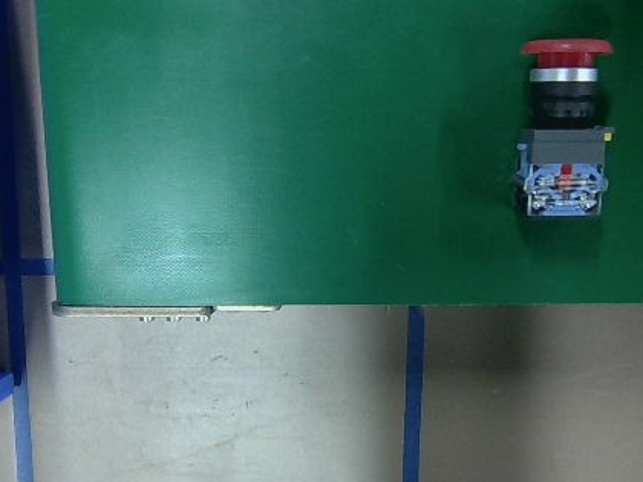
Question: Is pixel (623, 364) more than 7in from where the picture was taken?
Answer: yep

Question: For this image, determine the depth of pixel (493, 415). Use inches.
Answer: Estimated at 16.8in.

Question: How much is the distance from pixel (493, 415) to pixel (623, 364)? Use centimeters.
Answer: The distance is about 8.4cm.

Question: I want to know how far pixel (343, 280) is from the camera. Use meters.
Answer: Roughly 0.351m.

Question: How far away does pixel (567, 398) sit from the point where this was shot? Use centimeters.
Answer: It's roughly 42.4cm from the lens.

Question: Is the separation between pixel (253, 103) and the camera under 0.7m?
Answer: yep

